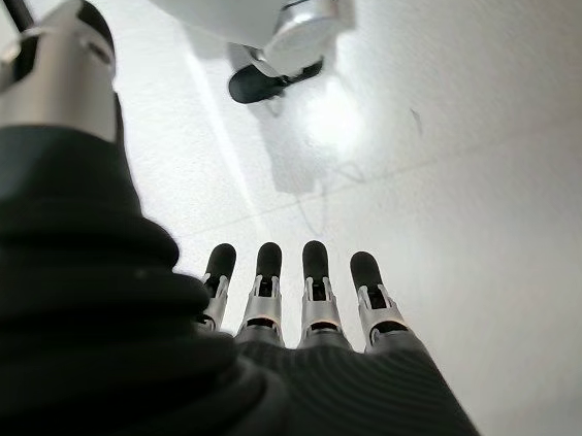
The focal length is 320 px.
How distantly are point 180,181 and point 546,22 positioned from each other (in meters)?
0.726

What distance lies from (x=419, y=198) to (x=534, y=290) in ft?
1.117

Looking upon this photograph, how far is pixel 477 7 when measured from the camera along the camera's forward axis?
0.532 metres

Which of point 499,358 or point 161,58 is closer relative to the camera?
point 161,58

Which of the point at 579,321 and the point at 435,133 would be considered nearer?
the point at 435,133

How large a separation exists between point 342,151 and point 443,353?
0.542 metres

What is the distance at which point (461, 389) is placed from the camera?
845mm

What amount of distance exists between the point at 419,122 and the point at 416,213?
19.0 cm

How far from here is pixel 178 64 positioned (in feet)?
1.921

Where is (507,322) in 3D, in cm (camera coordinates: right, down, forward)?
(48.9, 23.1, 78.2)

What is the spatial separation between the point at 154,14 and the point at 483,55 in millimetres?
589

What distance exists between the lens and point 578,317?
779mm

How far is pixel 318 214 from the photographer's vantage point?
69.4 cm

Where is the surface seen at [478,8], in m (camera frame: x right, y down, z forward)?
(0.316, -0.355, 0.532)

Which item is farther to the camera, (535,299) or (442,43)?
(535,299)

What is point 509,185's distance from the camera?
2.162 ft

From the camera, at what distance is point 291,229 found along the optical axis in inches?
27.94

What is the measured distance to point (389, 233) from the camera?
2.316 ft

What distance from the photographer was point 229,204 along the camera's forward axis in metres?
0.688

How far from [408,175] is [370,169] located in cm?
7.5

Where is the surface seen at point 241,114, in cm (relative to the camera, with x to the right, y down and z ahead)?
(-9.5, -20.3, 61.4)
